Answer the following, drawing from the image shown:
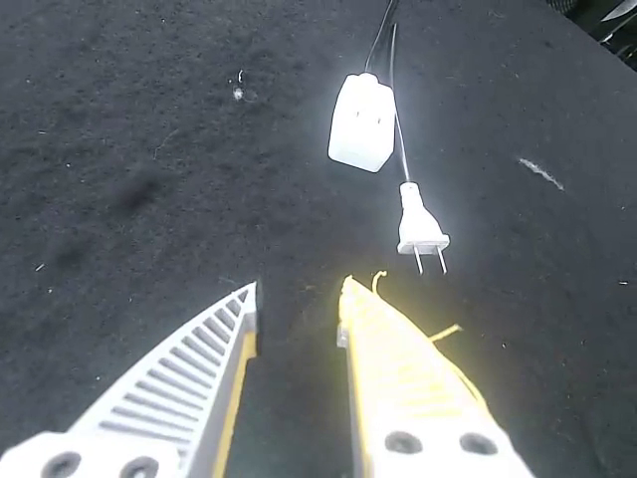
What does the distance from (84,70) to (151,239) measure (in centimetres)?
9.9

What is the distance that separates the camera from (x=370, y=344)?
0.355 ft

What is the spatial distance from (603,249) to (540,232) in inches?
1.69

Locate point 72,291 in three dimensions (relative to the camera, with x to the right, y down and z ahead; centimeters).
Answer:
(-9.3, 2.4, 18.0)

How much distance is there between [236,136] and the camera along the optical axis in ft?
0.77

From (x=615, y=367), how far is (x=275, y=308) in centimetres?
18.0

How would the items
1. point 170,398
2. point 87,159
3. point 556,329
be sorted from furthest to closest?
point 556,329 > point 87,159 > point 170,398

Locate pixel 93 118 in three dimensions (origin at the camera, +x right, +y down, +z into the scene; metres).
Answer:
(-0.102, -0.054, 0.217)

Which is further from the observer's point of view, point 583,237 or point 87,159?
point 583,237

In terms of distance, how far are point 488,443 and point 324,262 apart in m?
0.14

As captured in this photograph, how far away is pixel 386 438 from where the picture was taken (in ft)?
0.25

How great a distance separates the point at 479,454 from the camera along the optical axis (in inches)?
3.05

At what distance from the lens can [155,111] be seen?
0.748 ft

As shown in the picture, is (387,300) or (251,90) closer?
(387,300)

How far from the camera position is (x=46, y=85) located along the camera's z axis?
21.8 cm

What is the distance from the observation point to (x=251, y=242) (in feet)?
0.69

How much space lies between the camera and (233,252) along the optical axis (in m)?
0.20

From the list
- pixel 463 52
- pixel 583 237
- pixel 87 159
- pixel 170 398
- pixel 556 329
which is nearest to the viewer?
pixel 170 398

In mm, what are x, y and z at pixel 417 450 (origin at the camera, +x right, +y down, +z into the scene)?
(19, 37, 76)

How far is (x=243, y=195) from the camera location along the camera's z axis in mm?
220

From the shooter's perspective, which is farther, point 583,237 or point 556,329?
point 583,237

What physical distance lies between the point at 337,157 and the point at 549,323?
139 mm

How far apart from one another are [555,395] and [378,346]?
159 millimetres
